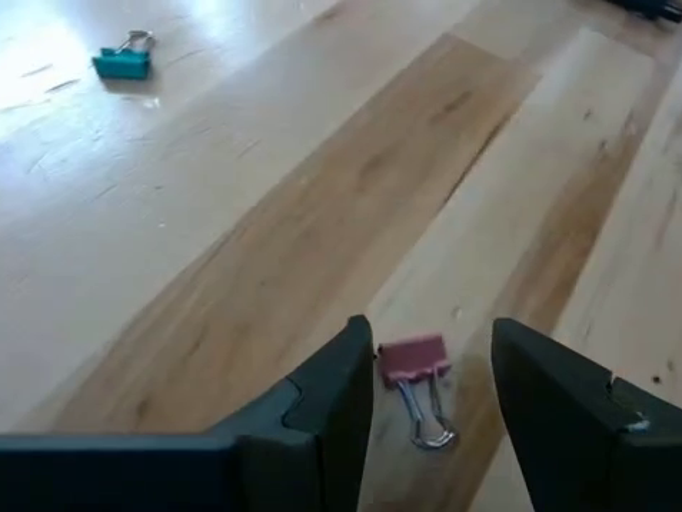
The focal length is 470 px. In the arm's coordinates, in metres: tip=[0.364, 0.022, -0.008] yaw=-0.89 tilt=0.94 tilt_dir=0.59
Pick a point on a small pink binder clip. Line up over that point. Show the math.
Small pink binder clip: at (415, 362)
Spot straight below the gripper: (436, 353)
Error right in the image ~ -0.005 m
Error up in the image ~ -0.003 m
Image right, in the arm's axes = (cos(yaw), sin(yaw)) = (cos(-0.89), sin(-0.89)) = (0.629, -0.777)
Image up, in the arm's axes = (-sin(yaw), cos(yaw)) = (0.777, 0.629)
Move = error right * image right + error up * image up = -0.005 * (0.629, -0.777) + (-0.003) * (0.777, 0.629) = (-0.005, 0.002) m
New position = tip + move = (0.364, 0.022) + (-0.005, 0.002) = (0.359, 0.024) m
Length of the move = sqrt((-0.005)**2 + 0.002**2) = 0.005 m
Lined up already (within 0.02 m)? 0.005 < 0.02, so yes
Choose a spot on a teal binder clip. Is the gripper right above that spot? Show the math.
Teal binder clip: at (120, 57)
Spot straight below the gripper: (436, 353)
Error right in the image ~ -0.101 m
Error up in the image ~ 0.092 m
Image right, in the arm's axes = (cos(yaw), sin(yaw)) = (cos(-0.89), sin(-0.89)) = (0.629, -0.777)
Image up, in the arm's axes = (-sin(yaw), cos(yaw)) = (0.777, 0.629)
Move = error right * image right + error up * image up = -0.101 * (0.629, -0.777) + 0.092 * (0.777, 0.629) = (0.008, 0.136) m
New position = tip + move = (0.364, 0.022) + (0.008, 0.136) = (0.372, 0.158) m
Length of the move = sqrt(0.008**2 + 0.136**2) = 0.136 m
Lined up (within 0.02 m)? 0.136 >= 0.02, so no
